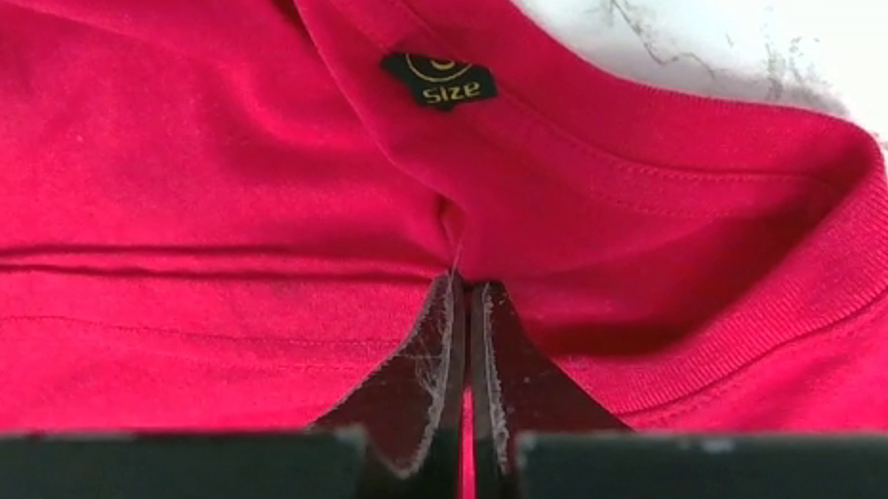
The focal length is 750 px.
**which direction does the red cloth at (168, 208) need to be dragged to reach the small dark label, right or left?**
right

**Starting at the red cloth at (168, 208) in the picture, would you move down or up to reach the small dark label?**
up

